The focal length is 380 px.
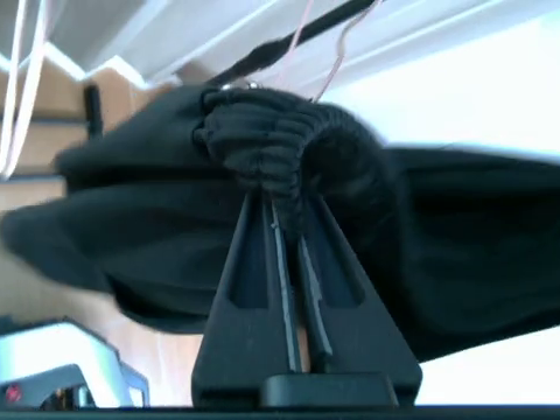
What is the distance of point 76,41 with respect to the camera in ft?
3.180

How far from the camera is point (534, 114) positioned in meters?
1.219

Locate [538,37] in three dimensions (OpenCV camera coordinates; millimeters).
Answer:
(780, -521, 1191)

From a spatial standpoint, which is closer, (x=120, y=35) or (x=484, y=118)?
(x=120, y=35)

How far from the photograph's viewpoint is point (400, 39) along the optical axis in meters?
1.188

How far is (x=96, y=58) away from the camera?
1.036m

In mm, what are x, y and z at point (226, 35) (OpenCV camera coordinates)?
(-136, -444, 956)

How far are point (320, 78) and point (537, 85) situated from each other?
718mm

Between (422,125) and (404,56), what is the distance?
0.262 metres

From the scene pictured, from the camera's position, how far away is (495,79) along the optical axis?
4.193 feet

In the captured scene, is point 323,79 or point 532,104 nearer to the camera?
point 532,104

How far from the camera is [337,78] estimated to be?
154.8 centimetres

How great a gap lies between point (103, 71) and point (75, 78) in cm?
9.5

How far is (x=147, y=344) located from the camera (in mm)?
1287

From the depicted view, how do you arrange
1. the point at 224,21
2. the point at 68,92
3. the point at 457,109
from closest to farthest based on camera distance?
the point at 224,21, the point at 68,92, the point at 457,109

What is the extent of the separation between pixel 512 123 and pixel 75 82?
139.4 centimetres

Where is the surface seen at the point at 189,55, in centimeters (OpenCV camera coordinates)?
(-26.0, -44.4, 107.1)

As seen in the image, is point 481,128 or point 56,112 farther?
point 481,128

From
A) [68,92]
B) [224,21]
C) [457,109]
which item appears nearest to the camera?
[224,21]

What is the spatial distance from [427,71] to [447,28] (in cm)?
27.9

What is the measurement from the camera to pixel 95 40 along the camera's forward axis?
3.089ft

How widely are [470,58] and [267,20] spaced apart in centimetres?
77.5

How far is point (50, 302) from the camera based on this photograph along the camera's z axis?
1.073 meters
